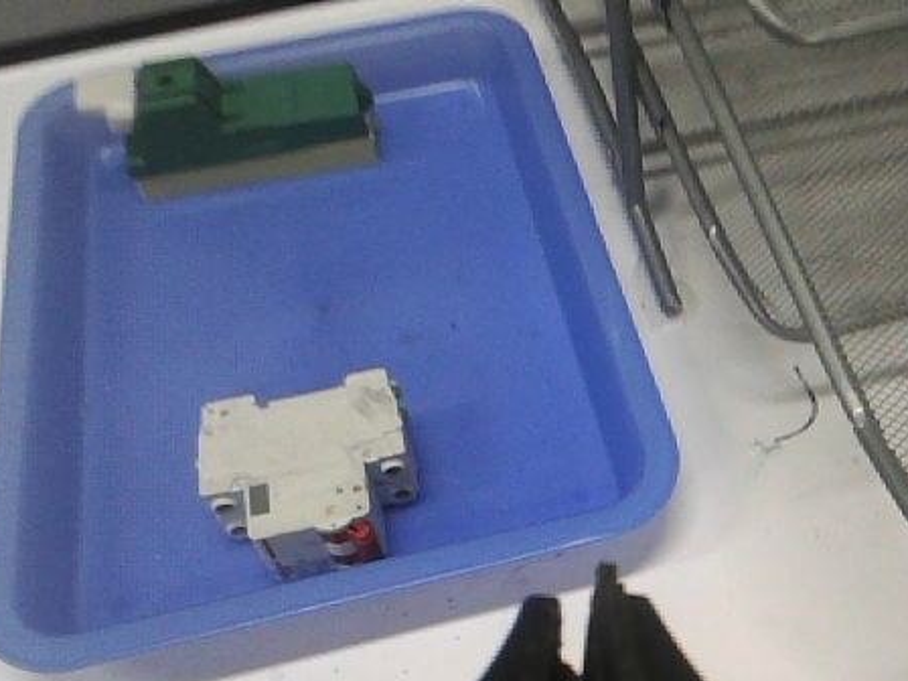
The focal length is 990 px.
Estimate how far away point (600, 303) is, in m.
0.426
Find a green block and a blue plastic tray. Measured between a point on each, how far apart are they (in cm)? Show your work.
Green block: pixel (209, 132), depth ≈ 48.6 cm
Blue plastic tray: pixel (448, 264), depth ≈ 47.8 cm
Difference in the image plane ≈ 13.3 cm
Depth difference = 48.6 - 47.8 = 0.8 cm
Total distance = √(difference in the image plane² + depth difference²) = √(13.3² + 0.8²) = 13.3 cm
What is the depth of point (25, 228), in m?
0.464
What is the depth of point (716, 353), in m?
0.447
